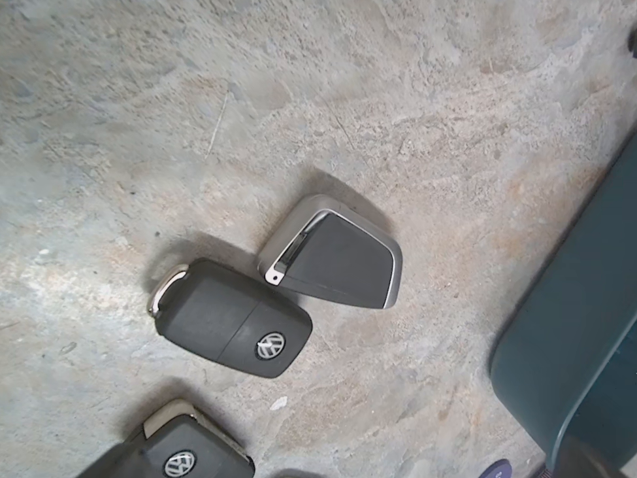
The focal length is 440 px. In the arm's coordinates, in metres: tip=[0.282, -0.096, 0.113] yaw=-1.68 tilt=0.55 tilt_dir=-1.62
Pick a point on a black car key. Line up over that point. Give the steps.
Black car key: at (225, 315)
Where the gripper would land: (226, 256)
Error right in the image ~ -0.005 m
Error up in the image ~ -0.019 m
Image right, in the arm's axes = (cos(yaw), sin(yaw)) = (cos(-1.68), sin(-1.68)) = (-0.109, -0.994)
Image up, in the arm's axes = (-sin(yaw), cos(yaw)) = (0.994, -0.109)
Move = error right * image right + error up * image up = -0.005 * (-0.109, -0.994) + (-0.019) * (0.994, -0.109) = (-0.018, 0.007) m
New position = tip + move = (0.282, -0.096) + (-0.018, 0.007) = (0.264, -0.089) m
Length of the move = sqrt((-0.018)**2 + 0.007**2) = 0.019 m
Already lined up (within 0.02 m)? 0.019 < 0.02, so yes
